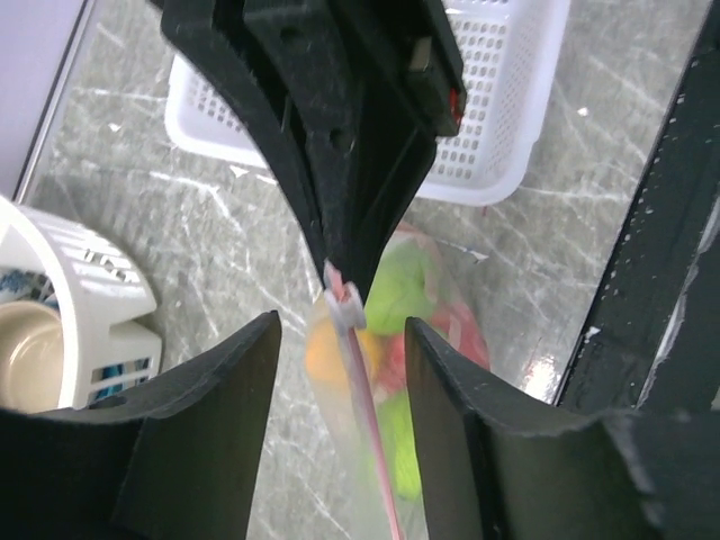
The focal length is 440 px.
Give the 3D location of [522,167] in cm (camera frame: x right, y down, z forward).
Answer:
(13.3, -8.6, 35.5)

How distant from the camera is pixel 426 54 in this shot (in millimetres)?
137

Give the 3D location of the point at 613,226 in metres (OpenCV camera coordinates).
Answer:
(0.252, -0.046, 0.431)

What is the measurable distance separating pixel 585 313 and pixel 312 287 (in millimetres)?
285

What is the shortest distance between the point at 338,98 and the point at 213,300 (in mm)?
448

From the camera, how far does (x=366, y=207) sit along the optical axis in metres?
0.16

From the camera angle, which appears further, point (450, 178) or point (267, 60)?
point (450, 178)

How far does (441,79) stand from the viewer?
150 millimetres

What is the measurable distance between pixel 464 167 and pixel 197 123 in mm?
283

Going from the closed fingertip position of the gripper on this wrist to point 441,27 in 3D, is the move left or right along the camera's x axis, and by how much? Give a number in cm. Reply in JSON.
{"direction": "right", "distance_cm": 3.2}

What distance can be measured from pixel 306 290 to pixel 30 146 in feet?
1.53

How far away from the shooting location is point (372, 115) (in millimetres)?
152

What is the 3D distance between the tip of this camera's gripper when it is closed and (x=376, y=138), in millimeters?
68

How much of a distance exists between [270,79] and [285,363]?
41.0 centimetres

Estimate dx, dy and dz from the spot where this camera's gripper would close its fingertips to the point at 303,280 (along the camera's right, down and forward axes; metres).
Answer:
(-0.057, -0.009, 0.353)

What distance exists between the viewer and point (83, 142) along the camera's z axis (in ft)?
1.93

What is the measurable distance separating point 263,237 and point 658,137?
427mm

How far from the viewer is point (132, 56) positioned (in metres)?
0.58

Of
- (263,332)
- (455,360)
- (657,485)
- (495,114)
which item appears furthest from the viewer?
(495,114)

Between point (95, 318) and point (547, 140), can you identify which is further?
point (547, 140)

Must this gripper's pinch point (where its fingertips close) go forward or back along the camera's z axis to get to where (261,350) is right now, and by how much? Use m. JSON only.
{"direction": "back", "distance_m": 0.028}

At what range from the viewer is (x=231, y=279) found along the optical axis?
523mm

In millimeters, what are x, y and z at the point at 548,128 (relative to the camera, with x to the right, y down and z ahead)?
(196, -149, 451)

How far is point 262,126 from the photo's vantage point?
0.14m

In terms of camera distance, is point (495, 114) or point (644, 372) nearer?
point (644, 372)

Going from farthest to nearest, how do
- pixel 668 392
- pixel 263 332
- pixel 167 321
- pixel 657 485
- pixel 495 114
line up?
pixel 167 321 > pixel 495 114 > pixel 668 392 > pixel 263 332 > pixel 657 485

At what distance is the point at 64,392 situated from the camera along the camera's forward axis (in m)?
0.37
